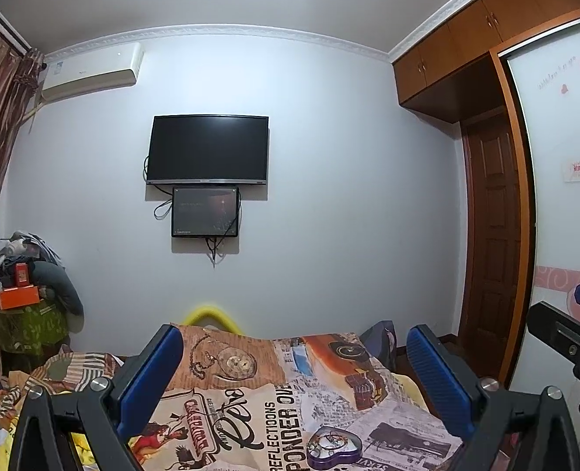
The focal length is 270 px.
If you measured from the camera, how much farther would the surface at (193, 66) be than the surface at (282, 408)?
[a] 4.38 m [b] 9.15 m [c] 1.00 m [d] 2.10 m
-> c
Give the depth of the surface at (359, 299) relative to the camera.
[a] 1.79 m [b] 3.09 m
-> a
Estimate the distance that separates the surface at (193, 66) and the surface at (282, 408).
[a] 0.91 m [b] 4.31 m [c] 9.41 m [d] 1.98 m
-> d
